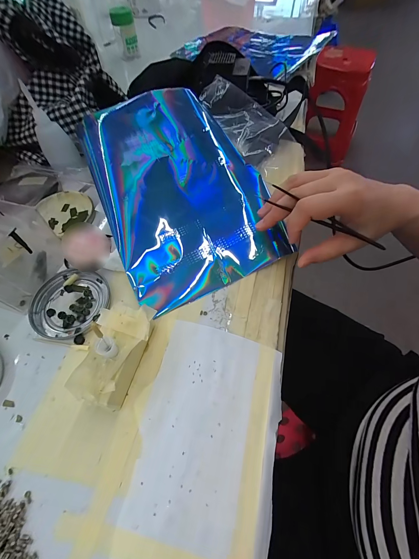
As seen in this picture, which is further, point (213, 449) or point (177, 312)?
point (177, 312)

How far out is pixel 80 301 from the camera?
0.857 ft

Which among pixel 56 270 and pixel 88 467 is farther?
pixel 56 270

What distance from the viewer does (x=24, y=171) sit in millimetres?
358

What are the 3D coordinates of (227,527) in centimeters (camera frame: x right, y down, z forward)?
(1.2, 17.2, 17.0)

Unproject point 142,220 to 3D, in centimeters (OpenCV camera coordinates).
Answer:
(-7.9, -6.9, 28.7)

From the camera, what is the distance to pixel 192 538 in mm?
167

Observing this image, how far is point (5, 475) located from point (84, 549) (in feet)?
0.268

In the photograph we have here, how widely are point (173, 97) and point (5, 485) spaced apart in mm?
468

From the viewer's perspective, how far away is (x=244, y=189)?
296 mm

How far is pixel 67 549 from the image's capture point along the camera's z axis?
168mm

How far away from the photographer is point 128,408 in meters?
0.211

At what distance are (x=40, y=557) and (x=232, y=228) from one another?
1.017 feet

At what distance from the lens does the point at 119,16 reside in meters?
0.538

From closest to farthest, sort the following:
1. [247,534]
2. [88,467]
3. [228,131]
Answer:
[247,534] → [88,467] → [228,131]

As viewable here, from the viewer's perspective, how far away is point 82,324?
0.250 m

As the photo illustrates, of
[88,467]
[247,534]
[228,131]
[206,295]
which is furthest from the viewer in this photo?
[228,131]

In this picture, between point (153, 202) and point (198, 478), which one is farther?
point (153, 202)

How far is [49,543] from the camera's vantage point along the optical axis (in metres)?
0.170

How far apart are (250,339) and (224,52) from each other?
1.557 feet

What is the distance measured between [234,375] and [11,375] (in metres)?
0.205

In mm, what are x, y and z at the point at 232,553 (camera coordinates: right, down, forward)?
(16, 182, 163)

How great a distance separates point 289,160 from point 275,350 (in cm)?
27.4
